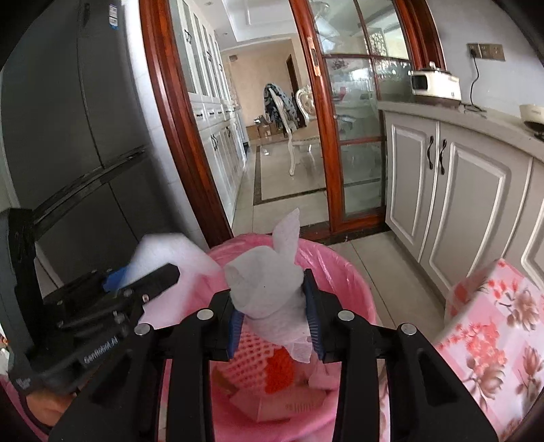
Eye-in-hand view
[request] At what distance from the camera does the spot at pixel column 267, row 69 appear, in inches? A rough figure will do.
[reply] approx. 164 inches
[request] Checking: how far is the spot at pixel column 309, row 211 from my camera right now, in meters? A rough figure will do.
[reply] approx. 1.62 meters
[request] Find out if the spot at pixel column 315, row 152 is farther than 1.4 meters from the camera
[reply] yes
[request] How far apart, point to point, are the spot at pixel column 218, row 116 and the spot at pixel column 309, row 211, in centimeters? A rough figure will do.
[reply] approx. 122 centimeters
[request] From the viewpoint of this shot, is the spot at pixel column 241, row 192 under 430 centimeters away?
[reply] yes
